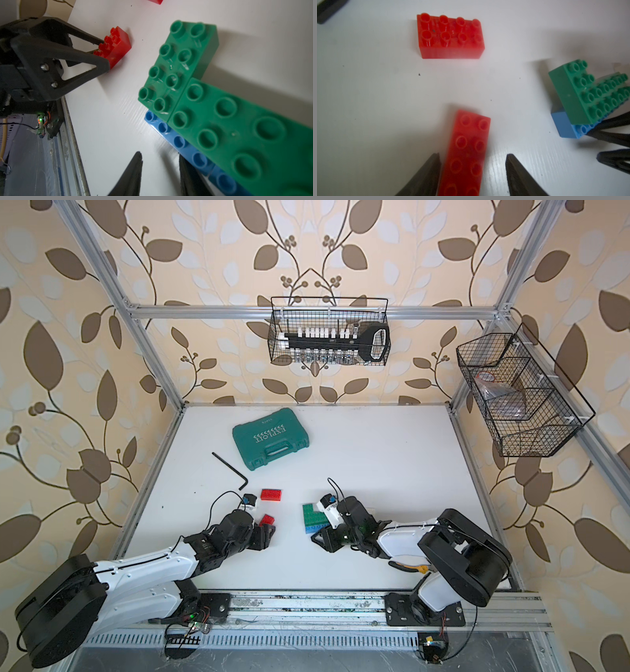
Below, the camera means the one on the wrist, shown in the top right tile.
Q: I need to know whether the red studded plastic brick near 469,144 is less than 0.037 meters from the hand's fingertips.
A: yes
